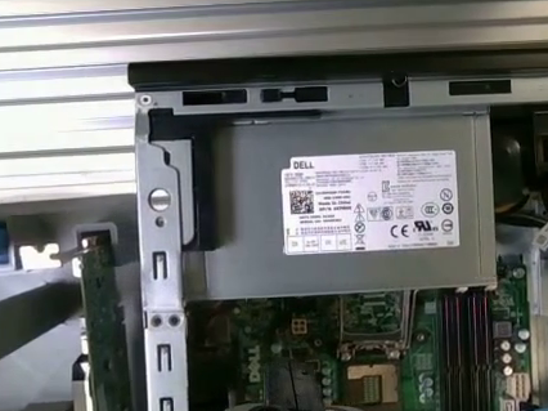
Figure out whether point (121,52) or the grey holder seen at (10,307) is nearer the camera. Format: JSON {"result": "grey holder seen at (10,307)"}
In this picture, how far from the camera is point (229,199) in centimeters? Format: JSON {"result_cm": 22.2}
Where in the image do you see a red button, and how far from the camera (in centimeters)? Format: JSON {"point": null, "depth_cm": null}
